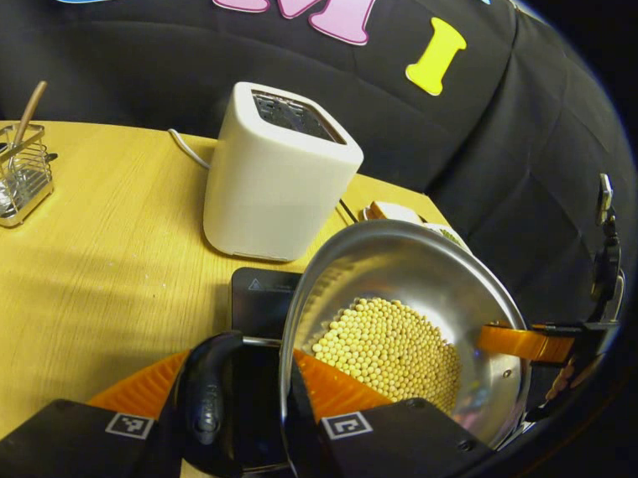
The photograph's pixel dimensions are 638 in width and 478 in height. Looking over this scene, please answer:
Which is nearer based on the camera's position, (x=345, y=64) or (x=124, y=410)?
(x=124, y=410)

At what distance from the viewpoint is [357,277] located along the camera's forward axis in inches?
9.29

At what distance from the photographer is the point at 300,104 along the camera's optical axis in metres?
0.315

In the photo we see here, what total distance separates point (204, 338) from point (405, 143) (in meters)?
0.750

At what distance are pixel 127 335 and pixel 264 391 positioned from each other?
0.427 feet

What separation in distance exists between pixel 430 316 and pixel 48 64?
2.823ft

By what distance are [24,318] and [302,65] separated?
0.675 metres

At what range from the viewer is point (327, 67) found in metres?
0.497

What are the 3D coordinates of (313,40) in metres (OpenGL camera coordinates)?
(0.032, 0.484, -0.439)

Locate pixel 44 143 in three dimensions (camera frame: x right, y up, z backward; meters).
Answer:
(-0.459, 0.197, -0.253)

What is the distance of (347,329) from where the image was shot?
21.3 centimetres

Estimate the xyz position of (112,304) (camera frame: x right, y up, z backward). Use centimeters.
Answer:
(-17.7, -7.1, -18.0)

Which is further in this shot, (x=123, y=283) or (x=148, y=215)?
(x=148, y=215)

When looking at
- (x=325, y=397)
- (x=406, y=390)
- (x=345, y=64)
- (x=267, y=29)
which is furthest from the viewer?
(x=345, y=64)

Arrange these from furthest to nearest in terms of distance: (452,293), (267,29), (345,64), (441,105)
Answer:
(441,105), (345,64), (267,29), (452,293)

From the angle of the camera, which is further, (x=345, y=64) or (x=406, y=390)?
(x=345, y=64)

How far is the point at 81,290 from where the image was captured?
168 millimetres

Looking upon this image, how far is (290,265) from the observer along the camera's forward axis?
0.328 m

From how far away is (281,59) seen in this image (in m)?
0.457

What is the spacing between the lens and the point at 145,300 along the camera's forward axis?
0.201m

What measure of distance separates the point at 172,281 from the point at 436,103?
0.824 meters

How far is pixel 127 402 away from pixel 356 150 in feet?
0.812

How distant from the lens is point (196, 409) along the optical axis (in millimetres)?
76
